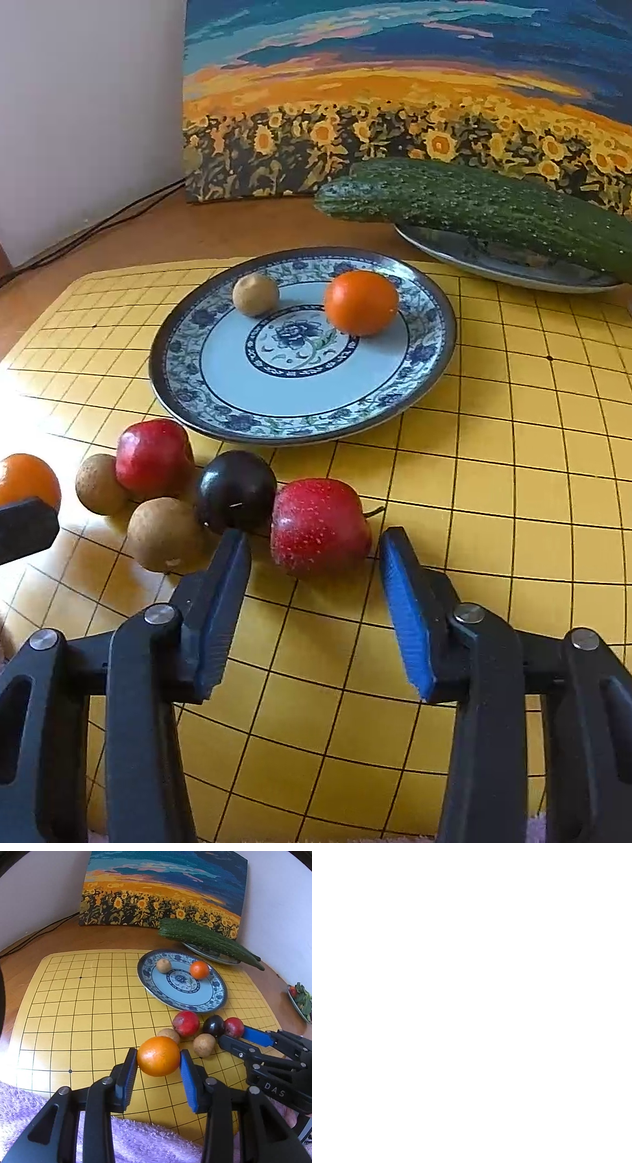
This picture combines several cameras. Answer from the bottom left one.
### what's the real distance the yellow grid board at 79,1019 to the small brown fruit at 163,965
14.1cm

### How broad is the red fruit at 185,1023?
2.9cm

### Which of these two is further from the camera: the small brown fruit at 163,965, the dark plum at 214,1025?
the small brown fruit

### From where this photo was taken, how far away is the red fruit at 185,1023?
15.2cm

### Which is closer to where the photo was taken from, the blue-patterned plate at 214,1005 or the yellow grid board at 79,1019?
the yellow grid board

